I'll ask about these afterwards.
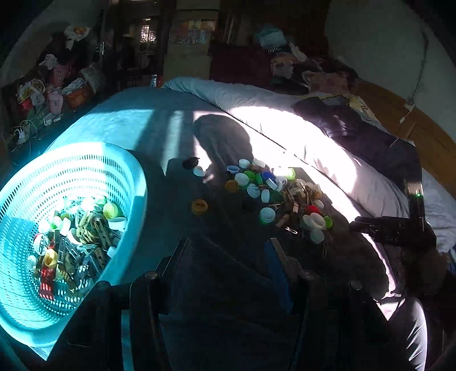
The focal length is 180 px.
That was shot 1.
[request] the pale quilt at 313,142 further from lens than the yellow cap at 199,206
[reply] yes
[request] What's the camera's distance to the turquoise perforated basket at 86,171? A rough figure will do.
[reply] 256mm
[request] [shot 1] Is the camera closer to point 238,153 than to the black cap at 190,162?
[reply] no
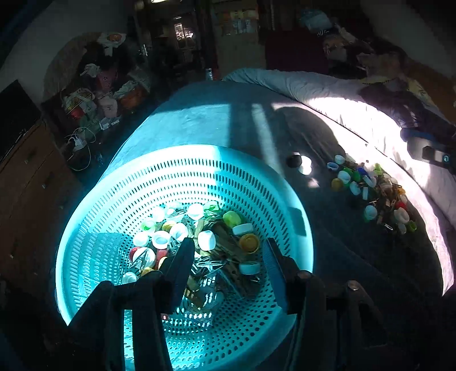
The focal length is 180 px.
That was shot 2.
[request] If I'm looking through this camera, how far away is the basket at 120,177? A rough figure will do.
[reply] 275mm
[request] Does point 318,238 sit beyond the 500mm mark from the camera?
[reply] no
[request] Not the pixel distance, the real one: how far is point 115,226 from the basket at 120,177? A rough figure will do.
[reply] 93mm
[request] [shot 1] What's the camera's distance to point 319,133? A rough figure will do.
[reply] 532mm
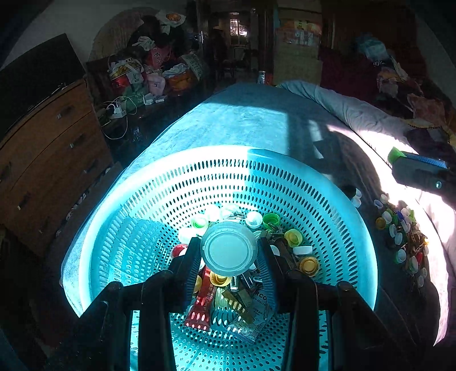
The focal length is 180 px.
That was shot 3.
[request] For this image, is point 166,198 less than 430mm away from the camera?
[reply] yes
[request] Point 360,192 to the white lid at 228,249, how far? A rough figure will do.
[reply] 418mm
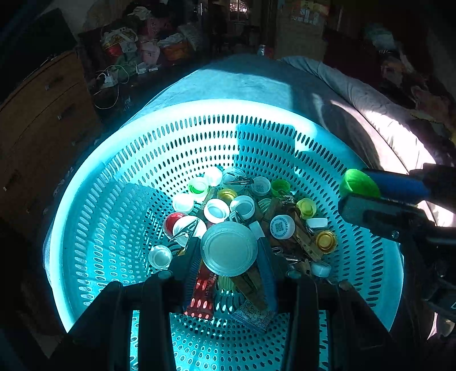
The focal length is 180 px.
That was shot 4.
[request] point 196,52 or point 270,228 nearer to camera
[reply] point 270,228
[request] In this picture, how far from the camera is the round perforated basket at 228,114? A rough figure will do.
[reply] 229mm
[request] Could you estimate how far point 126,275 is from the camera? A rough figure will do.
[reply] 161mm
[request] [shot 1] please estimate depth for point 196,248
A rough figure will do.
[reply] 266mm
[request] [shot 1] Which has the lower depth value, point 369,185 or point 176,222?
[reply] point 176,222
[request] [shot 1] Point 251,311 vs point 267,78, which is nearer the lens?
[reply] point 251,311
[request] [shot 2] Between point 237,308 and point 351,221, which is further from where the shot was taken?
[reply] point 351,221
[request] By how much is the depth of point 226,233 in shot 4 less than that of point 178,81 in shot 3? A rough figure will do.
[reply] 1101mm
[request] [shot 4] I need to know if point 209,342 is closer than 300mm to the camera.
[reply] yes
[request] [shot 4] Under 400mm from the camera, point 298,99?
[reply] no
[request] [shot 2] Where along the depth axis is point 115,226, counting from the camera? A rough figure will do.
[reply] 276mm
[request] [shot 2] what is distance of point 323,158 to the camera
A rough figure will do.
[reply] 413mm
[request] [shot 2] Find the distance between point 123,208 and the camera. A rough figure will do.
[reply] 288mm
